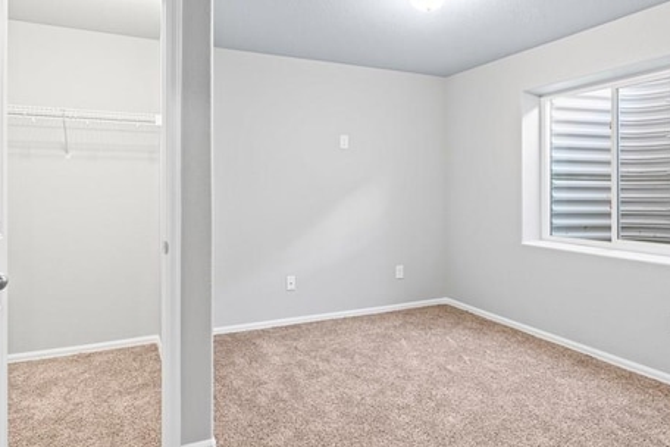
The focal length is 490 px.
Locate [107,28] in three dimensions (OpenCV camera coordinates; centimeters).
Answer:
(-156, -134, 336)

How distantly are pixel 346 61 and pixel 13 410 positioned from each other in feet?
10.9

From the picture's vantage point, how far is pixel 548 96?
385 centimetres

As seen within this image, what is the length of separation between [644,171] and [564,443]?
202cm

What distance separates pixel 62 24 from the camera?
3.28 m

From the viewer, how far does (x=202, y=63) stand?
209 cm

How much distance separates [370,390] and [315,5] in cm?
229

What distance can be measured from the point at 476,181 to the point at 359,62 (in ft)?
4.84

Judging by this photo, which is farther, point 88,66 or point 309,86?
point 309,86

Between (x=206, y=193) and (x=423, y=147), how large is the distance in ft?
9.70

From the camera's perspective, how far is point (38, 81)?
331cm

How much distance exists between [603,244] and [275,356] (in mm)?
2459

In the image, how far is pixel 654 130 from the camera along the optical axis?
3.22 m

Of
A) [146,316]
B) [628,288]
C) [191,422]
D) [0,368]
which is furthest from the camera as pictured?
[146,316]

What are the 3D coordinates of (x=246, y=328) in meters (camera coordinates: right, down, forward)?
(-0.71, 0.83, 4.01)

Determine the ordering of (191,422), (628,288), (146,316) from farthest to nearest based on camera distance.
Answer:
(146,316), (628,288), (191,422)

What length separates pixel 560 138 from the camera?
3.89m

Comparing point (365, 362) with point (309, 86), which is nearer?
point (365, 362)

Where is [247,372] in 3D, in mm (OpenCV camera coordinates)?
(-536, 912, 3115)

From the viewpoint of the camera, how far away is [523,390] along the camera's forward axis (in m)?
2.81

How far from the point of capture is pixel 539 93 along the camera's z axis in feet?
12.6

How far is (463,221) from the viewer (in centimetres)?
457
